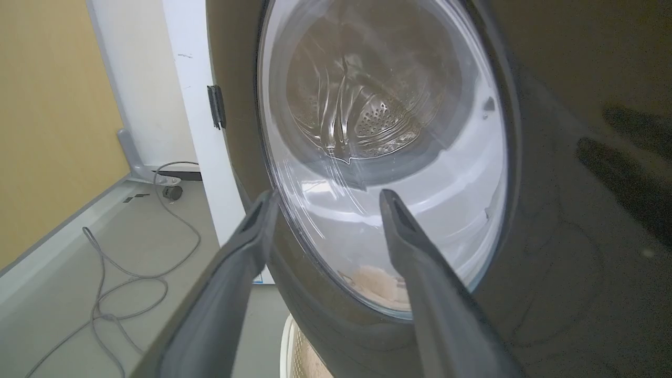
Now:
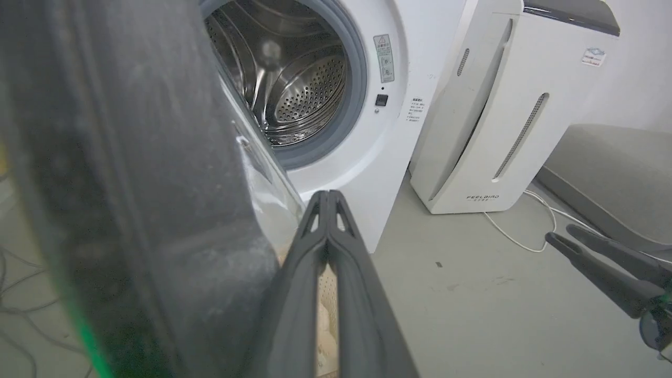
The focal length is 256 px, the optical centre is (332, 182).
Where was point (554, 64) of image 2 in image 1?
out of view
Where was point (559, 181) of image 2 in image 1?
out of view
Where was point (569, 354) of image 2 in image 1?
out of view
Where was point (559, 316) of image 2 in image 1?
out of view
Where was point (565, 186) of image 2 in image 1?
out of view
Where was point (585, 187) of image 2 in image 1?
out of view
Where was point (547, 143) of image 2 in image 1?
out of view
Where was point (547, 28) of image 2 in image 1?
out of view
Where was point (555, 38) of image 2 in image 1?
out of view
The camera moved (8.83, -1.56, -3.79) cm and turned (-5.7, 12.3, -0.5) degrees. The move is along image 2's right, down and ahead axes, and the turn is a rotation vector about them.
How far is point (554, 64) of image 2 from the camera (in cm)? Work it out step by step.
In image 1: out of view, so can't triangulate
Estimated depth: about 64.4 cm
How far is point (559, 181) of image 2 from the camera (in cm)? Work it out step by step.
In image 1: out of view, so can't triangulate
Estimated depth: about 123.6 cm
